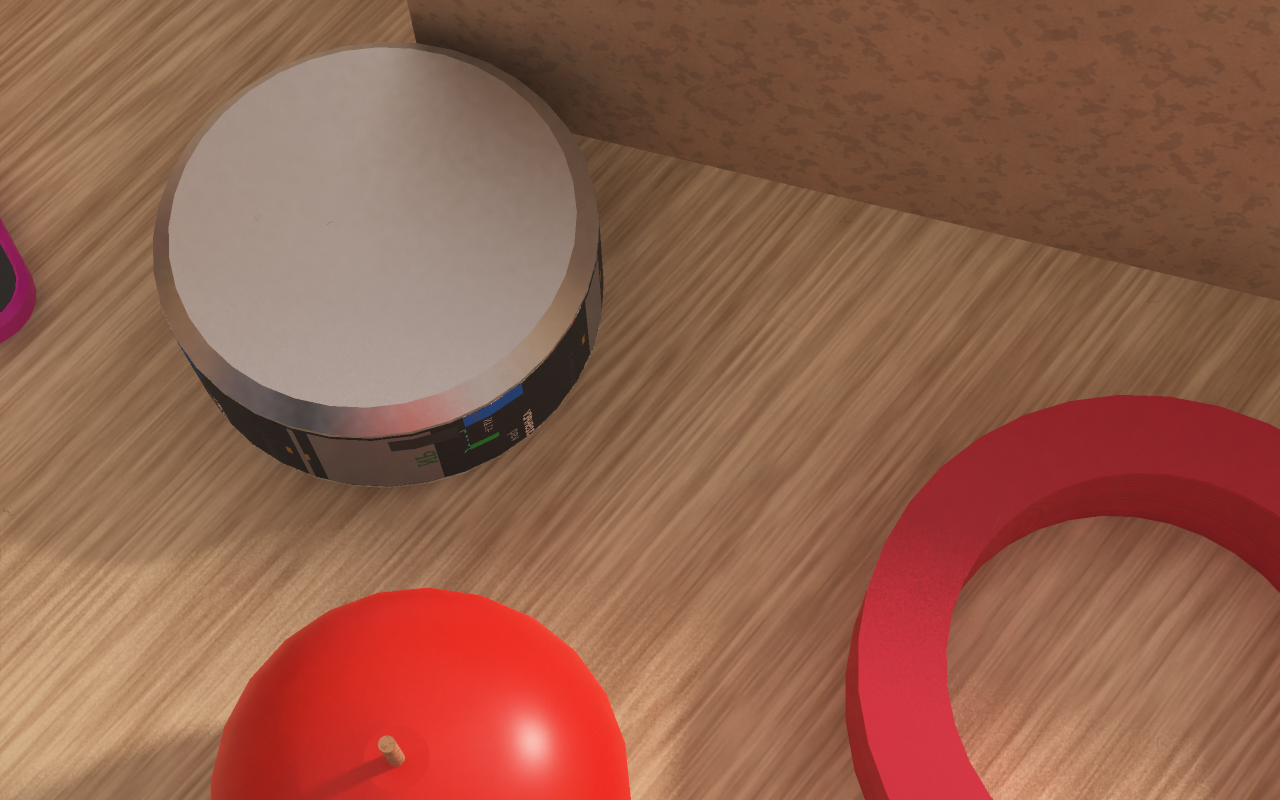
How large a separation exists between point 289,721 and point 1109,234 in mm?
191

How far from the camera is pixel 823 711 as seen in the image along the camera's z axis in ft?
1.09

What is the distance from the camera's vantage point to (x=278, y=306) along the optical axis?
1.071 feet

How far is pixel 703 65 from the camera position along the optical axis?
0.34m

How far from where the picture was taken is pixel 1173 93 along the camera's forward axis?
12.23 inches

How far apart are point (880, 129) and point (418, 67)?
0.299 ft

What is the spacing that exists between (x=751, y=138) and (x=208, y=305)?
0.376 feet

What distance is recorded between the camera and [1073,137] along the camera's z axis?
1.086ft

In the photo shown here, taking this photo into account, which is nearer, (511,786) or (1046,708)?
(511,786)

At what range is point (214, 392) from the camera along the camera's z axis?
333mm

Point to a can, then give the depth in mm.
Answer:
(383, 262), 330 mm

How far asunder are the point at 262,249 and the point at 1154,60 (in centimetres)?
16.4

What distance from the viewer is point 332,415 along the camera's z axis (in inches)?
12.57

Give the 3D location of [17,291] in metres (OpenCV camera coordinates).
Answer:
(-0.126, -0.022, 0.359)

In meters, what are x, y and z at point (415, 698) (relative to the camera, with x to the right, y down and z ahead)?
(-0.034, 0.045, 0.269)

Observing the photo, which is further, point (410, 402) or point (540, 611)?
point (540, 611)

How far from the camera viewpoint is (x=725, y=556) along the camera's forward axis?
0.34 m

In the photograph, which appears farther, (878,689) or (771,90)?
(771,90)
